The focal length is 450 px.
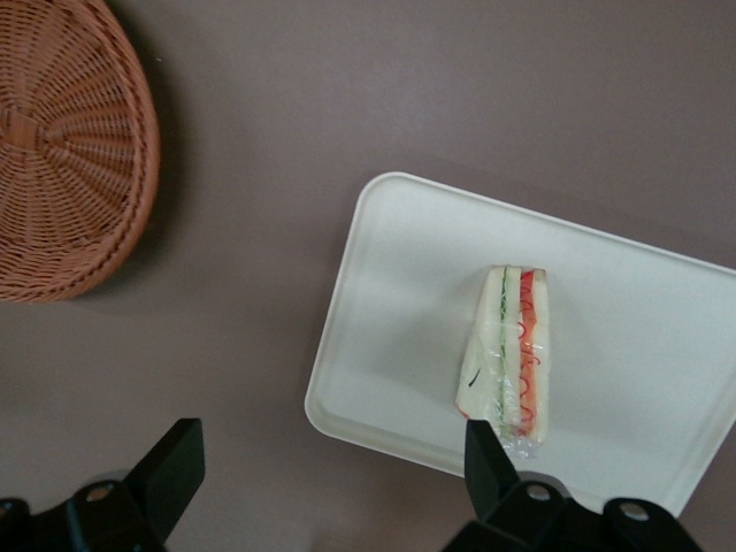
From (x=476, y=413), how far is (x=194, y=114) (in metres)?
0.35

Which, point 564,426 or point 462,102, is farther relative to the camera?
point 564,426

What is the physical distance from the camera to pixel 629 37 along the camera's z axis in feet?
1.10

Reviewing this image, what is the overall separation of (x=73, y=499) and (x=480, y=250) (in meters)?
0.34

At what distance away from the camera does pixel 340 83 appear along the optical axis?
0.37 m

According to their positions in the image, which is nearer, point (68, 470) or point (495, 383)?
point (495, 383)

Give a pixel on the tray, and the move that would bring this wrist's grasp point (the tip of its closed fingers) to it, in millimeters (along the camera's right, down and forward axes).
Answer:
[644, 334], offset (254, -6, 228)

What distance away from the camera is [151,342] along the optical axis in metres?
0.45

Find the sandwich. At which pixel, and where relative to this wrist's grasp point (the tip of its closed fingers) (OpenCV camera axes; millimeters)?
[512, 358], offset (121, 7, 181)

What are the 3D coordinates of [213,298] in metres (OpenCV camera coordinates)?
(-0.153, 0.016, 0.431)

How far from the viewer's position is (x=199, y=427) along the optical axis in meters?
0.15

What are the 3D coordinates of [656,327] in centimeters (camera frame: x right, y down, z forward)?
(25.0, 4.0, 38.9)

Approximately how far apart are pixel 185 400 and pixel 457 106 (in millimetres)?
390

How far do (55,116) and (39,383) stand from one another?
0.28m

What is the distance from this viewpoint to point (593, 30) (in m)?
0.34

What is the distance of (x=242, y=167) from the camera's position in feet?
1.30

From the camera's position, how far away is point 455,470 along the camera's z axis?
447 mm

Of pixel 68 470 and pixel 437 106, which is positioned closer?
pixel 437 106

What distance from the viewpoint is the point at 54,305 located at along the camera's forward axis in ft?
1.49
